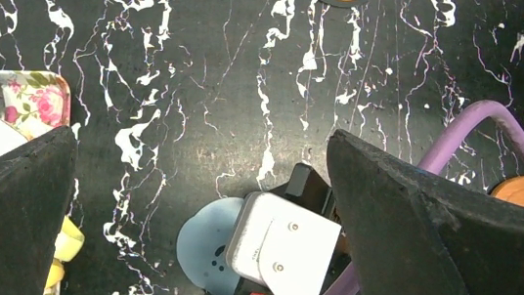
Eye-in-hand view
Operator: Looking from the floral tray near x=34, y=89 in the image, is the grey-blue coaster near x=204, y=233 up or down?
Robot: down
Operator: If the grey-blue coaster near x=204, y=233 were picked up and set down at the floral tray near x=34, y=89, which way would it have moved across the image: left or right?
Robot: left
Operator: Would the gripper fingertips undershoot the grey-blue coaster near x=204, y=233 given a forward move of 0.02 metres? True or false?
Robot: true
